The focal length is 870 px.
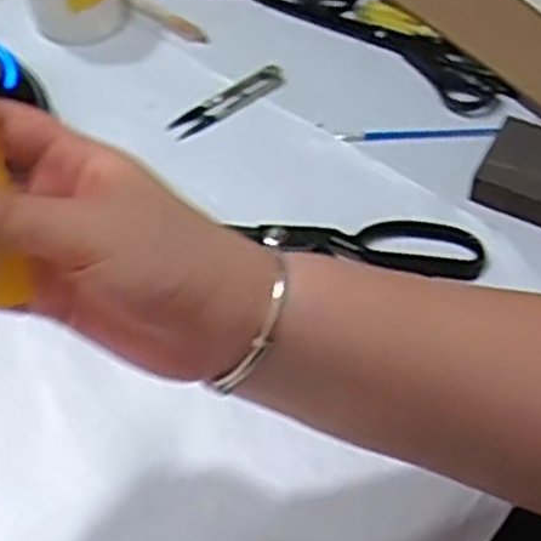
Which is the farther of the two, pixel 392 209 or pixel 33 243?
pixel 392 209

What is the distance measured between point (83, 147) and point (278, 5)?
0.460 metres

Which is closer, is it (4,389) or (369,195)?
(4,389)

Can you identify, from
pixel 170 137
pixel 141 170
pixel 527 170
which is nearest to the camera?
pixel 141 170

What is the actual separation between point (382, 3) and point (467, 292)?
0.416 metres

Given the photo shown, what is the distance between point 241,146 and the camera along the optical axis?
0.662 m

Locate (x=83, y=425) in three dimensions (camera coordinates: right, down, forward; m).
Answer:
(-0.113, 0.093, 0.522)

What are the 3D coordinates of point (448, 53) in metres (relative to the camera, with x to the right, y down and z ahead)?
(0.143, -0.174, 0.704)

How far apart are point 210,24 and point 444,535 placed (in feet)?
1.695

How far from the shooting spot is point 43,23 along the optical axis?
74.8 centimetres

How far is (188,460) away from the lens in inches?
19.98

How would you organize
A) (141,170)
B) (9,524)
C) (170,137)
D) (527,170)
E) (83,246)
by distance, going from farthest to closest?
(170,137) → (527,170) → (9,524) → (141,170) → (83,246)

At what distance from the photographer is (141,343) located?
0.354m

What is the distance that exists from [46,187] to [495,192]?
13.94 inches

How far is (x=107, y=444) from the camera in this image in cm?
51.4

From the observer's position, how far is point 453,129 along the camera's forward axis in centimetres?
68.2

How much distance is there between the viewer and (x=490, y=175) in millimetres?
601

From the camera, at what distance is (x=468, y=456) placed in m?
0.383

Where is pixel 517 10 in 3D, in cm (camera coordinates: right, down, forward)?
(20.2, -21.3, 71.9)

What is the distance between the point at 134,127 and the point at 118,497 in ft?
0.993

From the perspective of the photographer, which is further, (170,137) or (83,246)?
(170,137)

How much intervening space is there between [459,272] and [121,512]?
0.880 ft

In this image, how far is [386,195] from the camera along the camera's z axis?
63.6 cm
